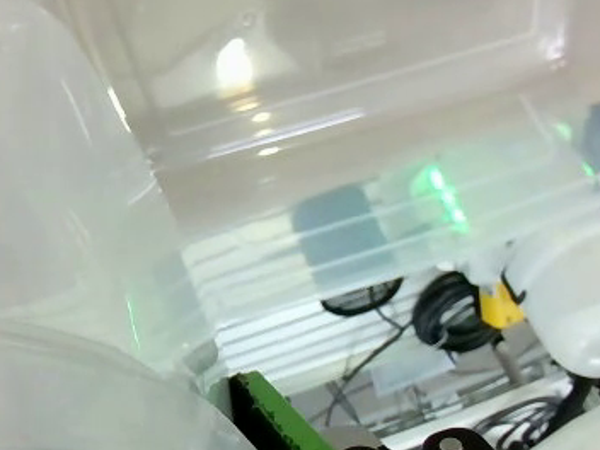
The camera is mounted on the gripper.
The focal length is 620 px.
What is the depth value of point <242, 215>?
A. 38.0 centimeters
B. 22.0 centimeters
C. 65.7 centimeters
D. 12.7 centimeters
A. 38.0 centimeters
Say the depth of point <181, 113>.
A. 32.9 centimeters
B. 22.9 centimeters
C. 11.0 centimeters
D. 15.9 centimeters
A. 32.9 centimeters
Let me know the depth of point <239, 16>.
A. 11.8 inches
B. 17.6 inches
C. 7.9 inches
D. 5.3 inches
A. 11.8 inches
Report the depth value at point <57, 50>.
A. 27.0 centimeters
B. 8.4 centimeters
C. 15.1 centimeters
A. 27.0 centimeters
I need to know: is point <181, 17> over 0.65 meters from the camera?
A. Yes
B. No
B. No
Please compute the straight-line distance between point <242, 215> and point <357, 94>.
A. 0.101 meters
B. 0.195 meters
A. 0.101 meters
